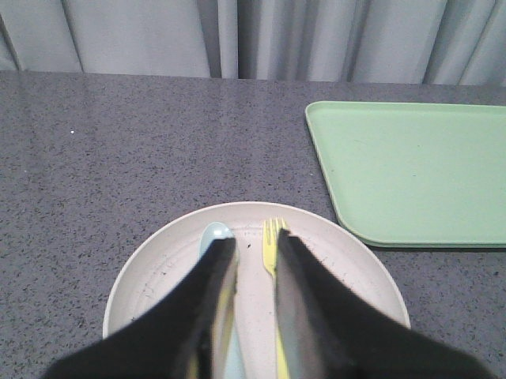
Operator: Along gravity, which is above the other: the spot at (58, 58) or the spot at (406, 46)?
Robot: spot at (406, 46)
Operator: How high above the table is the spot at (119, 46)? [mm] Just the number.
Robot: 46
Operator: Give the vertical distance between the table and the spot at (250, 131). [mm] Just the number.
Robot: 0
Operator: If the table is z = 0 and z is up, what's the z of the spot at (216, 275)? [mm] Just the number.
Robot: 177
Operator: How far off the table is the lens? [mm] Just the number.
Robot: 253
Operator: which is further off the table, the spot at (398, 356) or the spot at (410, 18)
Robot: spot at (398, 356)
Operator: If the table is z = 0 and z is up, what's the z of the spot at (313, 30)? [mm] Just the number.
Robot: 73
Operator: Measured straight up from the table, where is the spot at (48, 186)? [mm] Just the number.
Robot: 0
